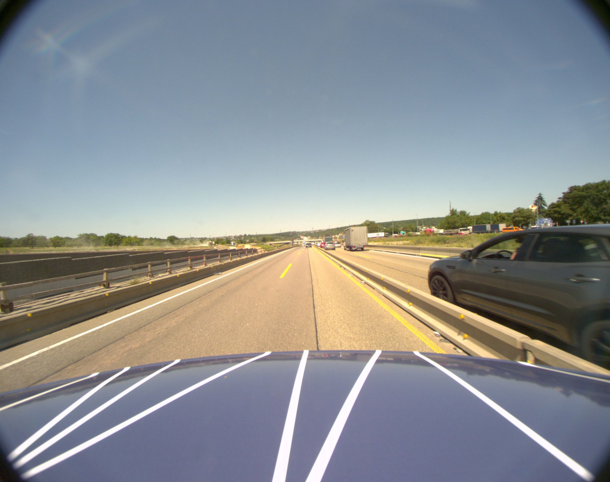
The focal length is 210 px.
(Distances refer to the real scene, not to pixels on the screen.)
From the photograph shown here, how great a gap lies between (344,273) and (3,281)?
39651mm

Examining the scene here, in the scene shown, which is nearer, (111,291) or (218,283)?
(218,283)

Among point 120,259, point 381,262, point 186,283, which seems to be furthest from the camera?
point 120,259

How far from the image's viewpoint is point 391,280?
846cm

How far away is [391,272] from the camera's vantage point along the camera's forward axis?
1065 centimetres

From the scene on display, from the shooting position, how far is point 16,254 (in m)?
61.0

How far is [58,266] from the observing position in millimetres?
30301

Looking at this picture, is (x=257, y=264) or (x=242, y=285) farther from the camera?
(x=257, y=264)

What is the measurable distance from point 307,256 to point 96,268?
122 feet

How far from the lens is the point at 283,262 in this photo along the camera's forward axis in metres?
17.6

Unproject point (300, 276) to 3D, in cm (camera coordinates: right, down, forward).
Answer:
(-28, 157, 1002)

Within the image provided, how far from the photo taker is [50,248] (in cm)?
6914

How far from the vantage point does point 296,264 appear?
51.3ft

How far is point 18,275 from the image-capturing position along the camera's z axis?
2610 centimetres

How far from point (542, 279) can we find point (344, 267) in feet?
30.3

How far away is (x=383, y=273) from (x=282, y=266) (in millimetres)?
6766

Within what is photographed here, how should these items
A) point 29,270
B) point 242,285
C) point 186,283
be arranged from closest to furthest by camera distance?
1. point 242,285
2. point 186,283
3. point 29,270

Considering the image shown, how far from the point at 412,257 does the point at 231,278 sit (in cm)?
1415

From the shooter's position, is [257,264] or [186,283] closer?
[186,283]

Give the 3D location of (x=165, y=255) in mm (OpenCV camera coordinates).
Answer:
(-34359, 2825, 52203)

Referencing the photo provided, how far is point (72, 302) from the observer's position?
9156 millimetres

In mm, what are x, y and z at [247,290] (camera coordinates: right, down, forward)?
(-2074, 1664, 7569)

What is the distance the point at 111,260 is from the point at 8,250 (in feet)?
171
